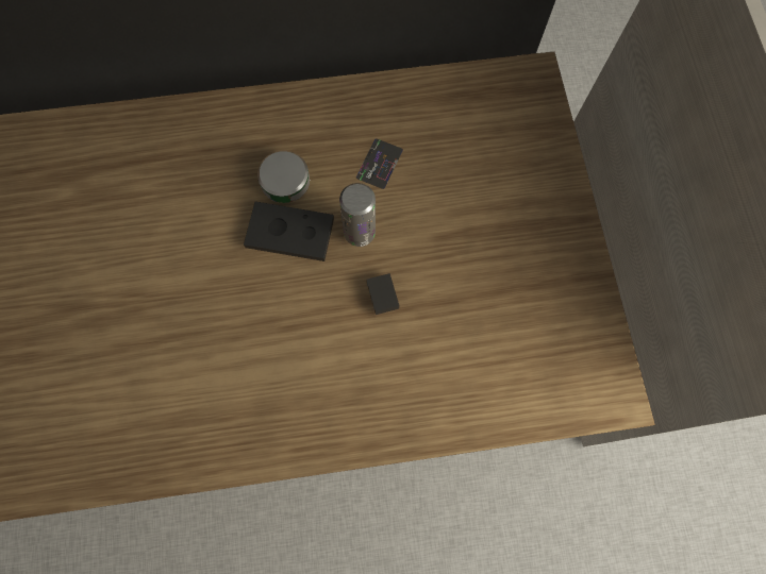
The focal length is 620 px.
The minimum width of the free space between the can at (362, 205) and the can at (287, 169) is 9.1cm.
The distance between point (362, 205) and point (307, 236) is 15.5cm.
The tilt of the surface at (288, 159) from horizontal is 0 deg.
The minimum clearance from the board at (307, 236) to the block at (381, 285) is 7.9cm.
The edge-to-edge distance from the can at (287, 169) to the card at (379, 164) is 8.0cm.
